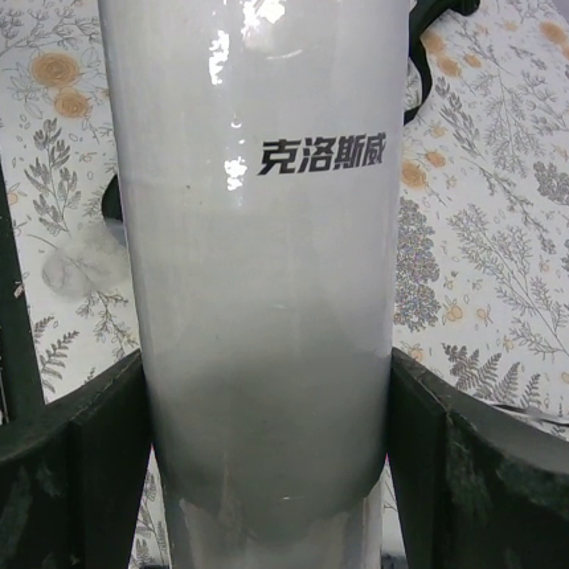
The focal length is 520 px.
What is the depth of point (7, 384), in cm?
33.1
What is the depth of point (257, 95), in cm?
8.2
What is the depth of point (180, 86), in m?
0.084
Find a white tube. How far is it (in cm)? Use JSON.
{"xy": [258, 81], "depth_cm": 8.2}
